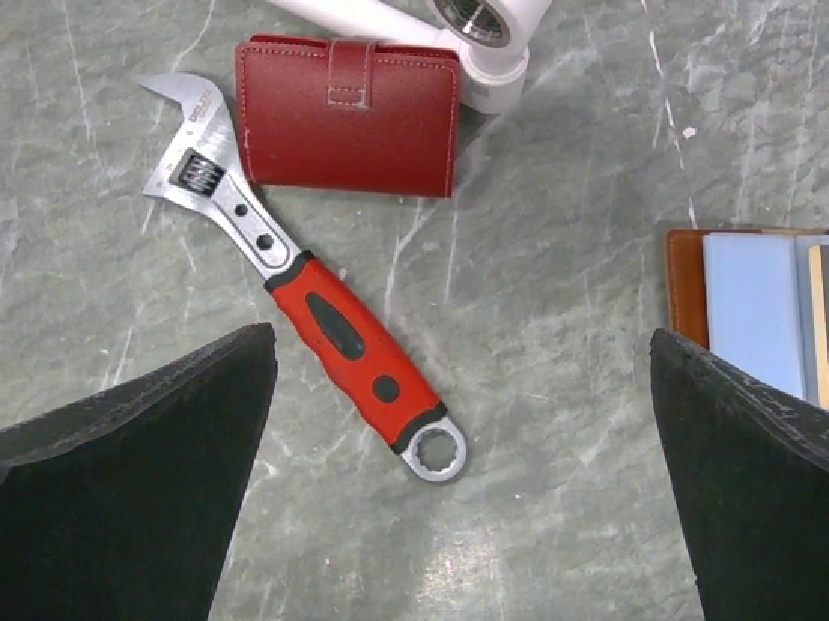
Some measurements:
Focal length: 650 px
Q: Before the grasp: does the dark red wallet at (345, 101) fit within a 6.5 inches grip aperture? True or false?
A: true
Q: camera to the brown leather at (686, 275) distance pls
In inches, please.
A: 12.9 inches
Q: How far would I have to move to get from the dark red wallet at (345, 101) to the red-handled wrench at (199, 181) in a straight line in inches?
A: 3.6 inches
